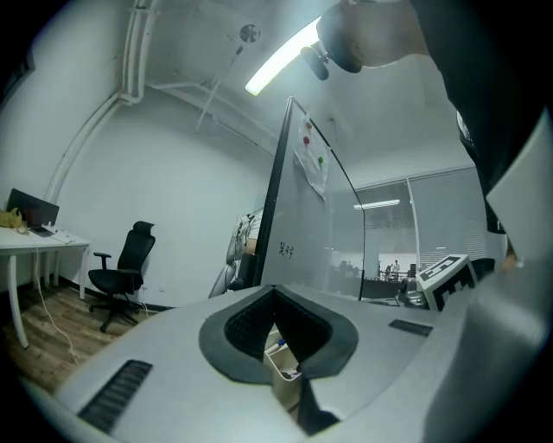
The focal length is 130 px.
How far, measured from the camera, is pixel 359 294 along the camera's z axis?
0.915m

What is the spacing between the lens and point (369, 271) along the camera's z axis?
1421mm

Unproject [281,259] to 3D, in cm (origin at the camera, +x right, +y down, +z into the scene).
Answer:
(1.4, 8.1, 27.0)

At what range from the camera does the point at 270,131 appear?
2.358 metres

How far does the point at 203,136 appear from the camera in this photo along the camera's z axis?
75.47 inches

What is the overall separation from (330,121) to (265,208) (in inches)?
111.58

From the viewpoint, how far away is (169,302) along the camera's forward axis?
1.382 metres

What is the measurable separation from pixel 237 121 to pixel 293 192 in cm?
261.9

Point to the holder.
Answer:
(285, 376)

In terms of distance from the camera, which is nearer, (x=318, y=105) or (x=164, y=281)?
(x=164, y=281)

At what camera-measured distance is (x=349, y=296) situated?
679 millimetres

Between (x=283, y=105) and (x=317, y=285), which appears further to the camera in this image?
(x=283, y=105)

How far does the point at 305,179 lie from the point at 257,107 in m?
2.631

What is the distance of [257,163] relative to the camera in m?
2.685

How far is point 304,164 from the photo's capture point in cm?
37.0

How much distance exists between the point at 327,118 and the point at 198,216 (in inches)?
113.85

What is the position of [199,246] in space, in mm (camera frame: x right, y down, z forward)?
(-1152, 380, 1803)

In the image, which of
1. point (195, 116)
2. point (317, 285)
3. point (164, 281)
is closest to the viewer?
point (317, 285)
